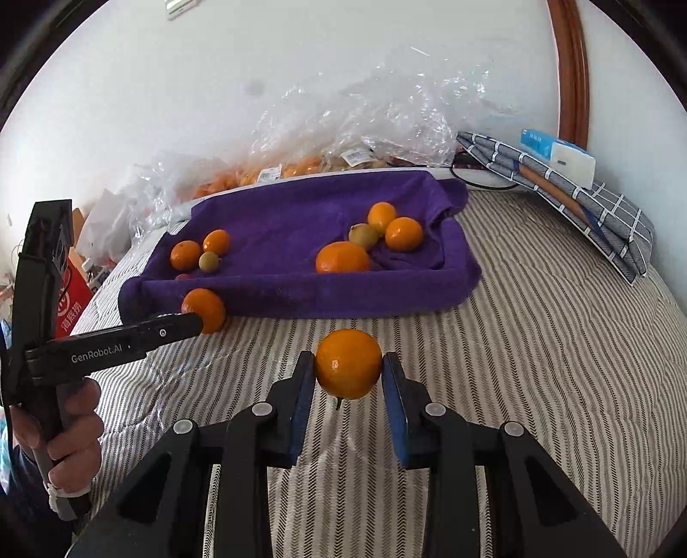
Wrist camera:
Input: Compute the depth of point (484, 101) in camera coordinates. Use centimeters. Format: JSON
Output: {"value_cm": 21.4}
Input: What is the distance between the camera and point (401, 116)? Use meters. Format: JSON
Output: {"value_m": 0.348}
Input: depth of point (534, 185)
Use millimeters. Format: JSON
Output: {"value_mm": 251}
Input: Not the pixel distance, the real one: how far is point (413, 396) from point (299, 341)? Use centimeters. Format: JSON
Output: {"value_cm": 12.2}
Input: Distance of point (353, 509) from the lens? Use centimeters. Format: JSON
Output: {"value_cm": 10.4}
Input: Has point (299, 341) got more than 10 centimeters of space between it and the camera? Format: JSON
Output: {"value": true}
